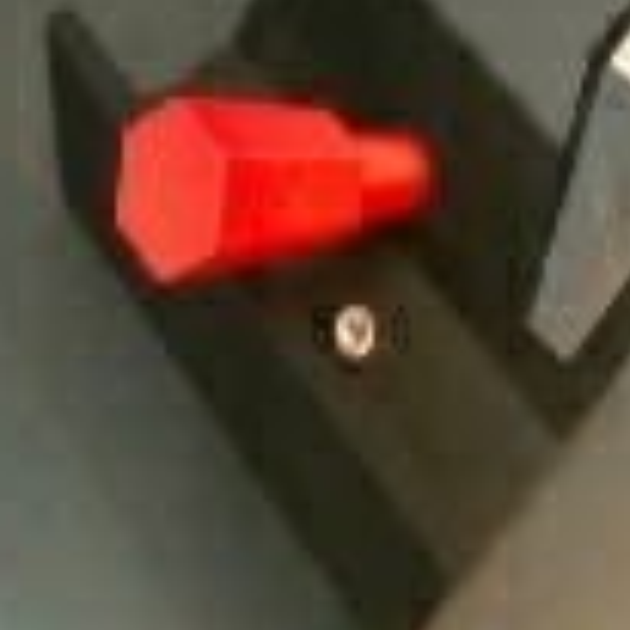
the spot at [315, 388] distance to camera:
7.0 inches
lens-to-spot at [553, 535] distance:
8.9 inches
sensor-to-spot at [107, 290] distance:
9.2 inches
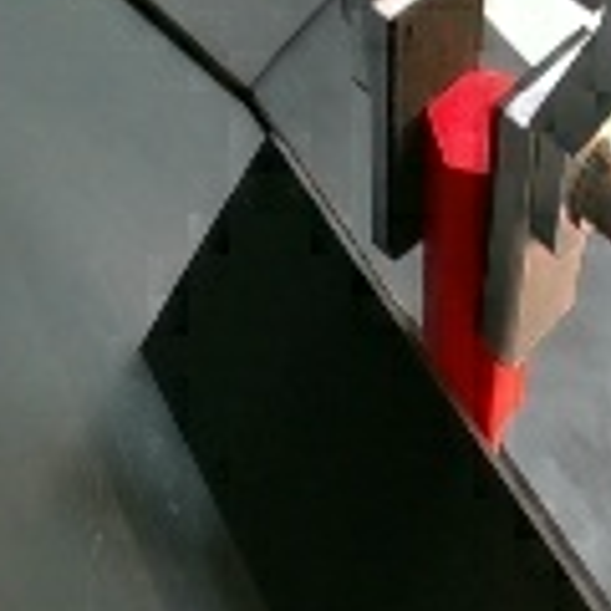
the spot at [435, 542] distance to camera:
5.4 inches
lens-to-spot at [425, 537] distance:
5.5 inches
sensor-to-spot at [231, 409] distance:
6.8 inches
